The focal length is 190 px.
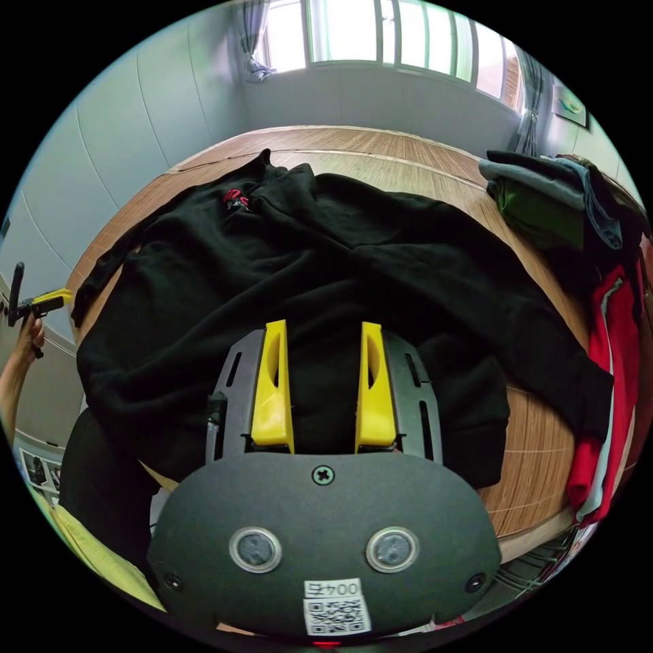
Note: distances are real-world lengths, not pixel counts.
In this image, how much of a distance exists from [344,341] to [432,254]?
154mm

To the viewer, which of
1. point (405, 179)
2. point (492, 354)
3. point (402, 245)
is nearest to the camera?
point (492, 354)

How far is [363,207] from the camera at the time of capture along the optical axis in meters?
0.243

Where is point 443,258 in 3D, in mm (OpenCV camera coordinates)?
(146, -89, 191)

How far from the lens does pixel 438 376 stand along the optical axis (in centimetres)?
14.4

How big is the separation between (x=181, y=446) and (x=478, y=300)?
13.24 inches

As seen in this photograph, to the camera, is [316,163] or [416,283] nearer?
[416,283]

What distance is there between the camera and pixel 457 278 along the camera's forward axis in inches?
6.99

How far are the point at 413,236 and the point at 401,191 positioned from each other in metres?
0.226

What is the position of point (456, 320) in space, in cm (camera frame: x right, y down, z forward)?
(13.1, -1.2, 15.8)

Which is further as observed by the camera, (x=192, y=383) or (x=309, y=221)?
(x=309, y=221)

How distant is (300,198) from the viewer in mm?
235

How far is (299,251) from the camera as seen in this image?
216 millimetres

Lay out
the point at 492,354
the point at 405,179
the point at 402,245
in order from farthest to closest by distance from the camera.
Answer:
the point at 405,179, the point at 402,245, the point at 492,354

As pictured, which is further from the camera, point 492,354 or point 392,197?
point 392,197

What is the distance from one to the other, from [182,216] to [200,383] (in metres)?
0.350

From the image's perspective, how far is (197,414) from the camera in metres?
0.140

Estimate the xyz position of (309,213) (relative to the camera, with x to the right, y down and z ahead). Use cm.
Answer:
(-1.7, -15.4, 21.9)

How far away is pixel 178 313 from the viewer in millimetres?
192

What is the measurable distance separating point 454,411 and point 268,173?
51.4 cm

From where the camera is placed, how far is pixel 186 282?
215mm

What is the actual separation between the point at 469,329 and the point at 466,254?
0.378 ft

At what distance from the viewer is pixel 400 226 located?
0.723ft
